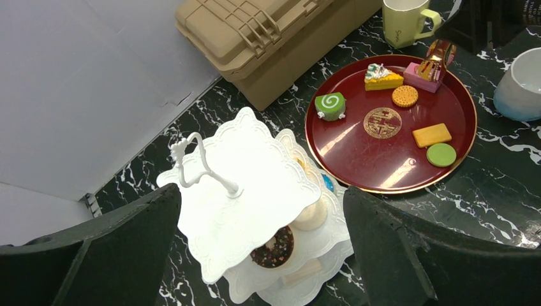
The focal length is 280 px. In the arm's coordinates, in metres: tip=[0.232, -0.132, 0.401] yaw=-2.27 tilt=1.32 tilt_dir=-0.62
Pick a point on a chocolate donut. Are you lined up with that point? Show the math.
Chocolate donut: at (271, 255)
Where the gripper would land if it went straight down: (321, 244)
Offset right in the picture ≈ -0.065 m
Offset up in the picture ≈ -0.013 m
Picture right, in the arm's axes = (cos(yaw), sin(yaw)) = (cos(-2.27), sin(-2.27)) = (-0.644, -0.765)
Picture up, in the arm's axes = (-sin(yaw), cos(yaw)) = (0.765, -0.644)
Move = offset right · picture right + offset up · picture up = -0.065 · (-0.644, -0.765) + (-0.013) · (0.765, -0.644) = (0.032, 0.058) m
Target = tip + move = (0.232, -0.132) + (0.032, 0.058) = (0.264, -0.074) m
Length of the move = √(0.032² + 0.058²) = 0.066 m
Lined up (within 0.02 m)? 0.066 ≥ 0.02, so no
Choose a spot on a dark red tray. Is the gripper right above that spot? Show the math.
Dark red tray: at (380, 164)
Where the gripper would land if it went straight down: (321, 244)
Offset right in the picture ≈ 0.105 m
Offset up in the picture ≈ 0.156 m
Picture right, in the arm's axes = (cos(yaw), sin(yaw)) = (cos(-2.27), sin(-2.27)) = (-0.644, -0.765)
Picture up, in the arm's axes = (-sin(yaw), cos(yaw)) = (0.765, -0.644)
Move = offset right · picture right + offset up · picture up = 0.105 · (-0.644, -0.765) + 0.156 · (0.765, -0.644) = (0.052, -0.181) m
Target = tip + move = (0.232, -0.132) + (0.052, -0.181) = (0.284, -0.313) m
Length of the move = √(0.052² + (-0.181)²) = 0.188 m
Lined up (within 0.02 m)? 0.188 ≥ 0.02, so no
